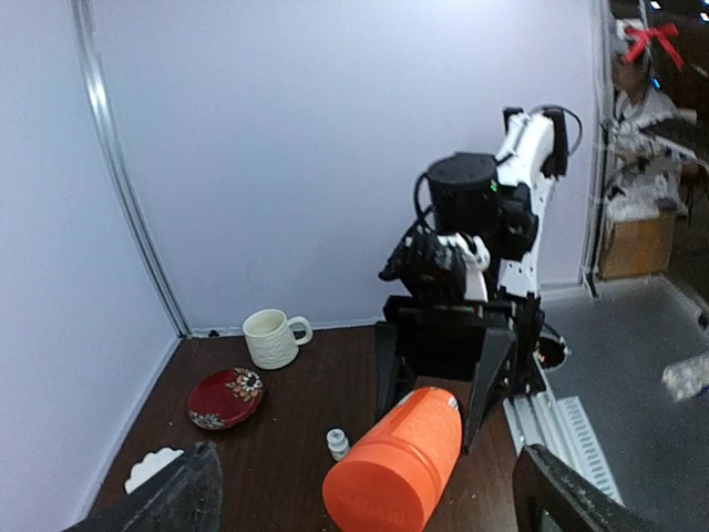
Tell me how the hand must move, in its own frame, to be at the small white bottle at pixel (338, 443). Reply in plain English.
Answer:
Move 41 mm left, 335 mm down and 293 mm forward.
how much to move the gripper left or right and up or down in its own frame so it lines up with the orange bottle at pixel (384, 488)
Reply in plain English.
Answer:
In the end effector's frame, pointing the fingers straight at the orange bottle at pixel (384, 488) calls for a shift of 7 mm right and 55 mm down.
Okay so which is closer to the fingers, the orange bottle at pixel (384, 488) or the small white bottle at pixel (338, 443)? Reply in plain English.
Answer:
The orange bottle — that one's closer.
